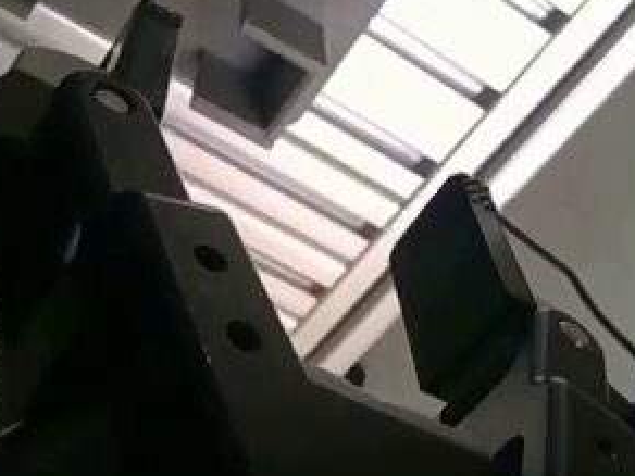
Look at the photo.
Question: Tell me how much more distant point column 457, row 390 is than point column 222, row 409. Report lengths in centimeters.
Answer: 5.7 cm

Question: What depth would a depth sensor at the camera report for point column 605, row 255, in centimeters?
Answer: 148.6 cm

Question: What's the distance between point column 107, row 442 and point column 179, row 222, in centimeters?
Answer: 2.3 cm

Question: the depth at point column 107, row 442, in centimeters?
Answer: 7.5 cm

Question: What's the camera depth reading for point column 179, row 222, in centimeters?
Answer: 8.7 cm

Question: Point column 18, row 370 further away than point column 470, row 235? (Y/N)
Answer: N

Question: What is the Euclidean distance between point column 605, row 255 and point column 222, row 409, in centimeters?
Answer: 150.0 cm

